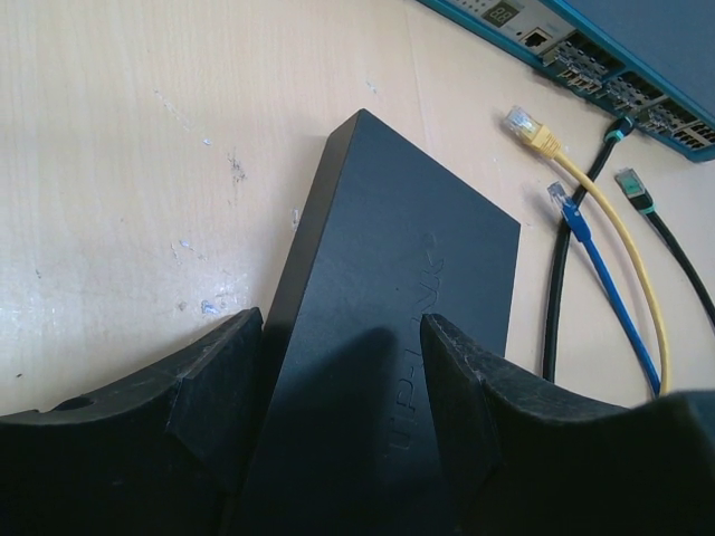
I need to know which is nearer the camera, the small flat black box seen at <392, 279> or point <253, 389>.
point <253, 389>

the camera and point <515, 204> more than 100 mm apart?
Yes

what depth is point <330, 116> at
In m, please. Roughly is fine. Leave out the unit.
0.19

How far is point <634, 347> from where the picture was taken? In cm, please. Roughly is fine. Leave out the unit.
30

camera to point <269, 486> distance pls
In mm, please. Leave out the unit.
118

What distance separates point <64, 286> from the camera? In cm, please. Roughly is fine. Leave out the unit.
12

